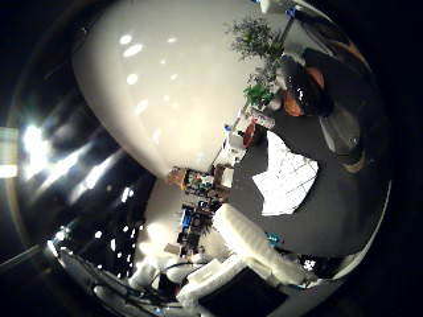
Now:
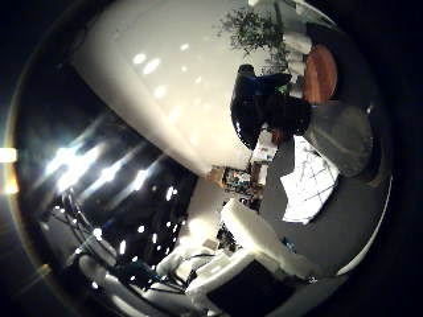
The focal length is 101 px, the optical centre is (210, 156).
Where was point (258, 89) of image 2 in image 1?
moved
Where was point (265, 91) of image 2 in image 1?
moved
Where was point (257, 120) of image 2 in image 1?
moved
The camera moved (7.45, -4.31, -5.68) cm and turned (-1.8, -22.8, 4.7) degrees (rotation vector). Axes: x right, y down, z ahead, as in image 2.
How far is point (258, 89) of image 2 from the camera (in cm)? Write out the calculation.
In image 1: it moved, so can't triangulate
Estimated depth ≈ 6.4 cm
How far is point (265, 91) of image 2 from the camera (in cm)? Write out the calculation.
In image 1: it moved, so can't triangulate
Estimated depth ≈ 6.3 cm
